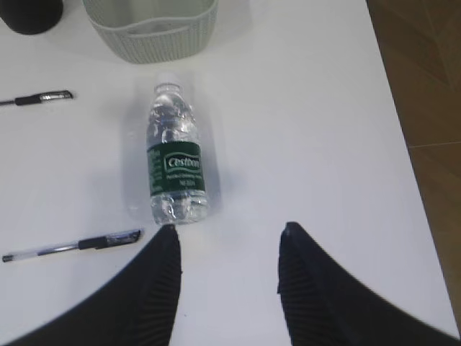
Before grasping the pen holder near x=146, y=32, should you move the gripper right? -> no
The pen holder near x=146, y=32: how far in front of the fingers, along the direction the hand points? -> Still 319 mm.
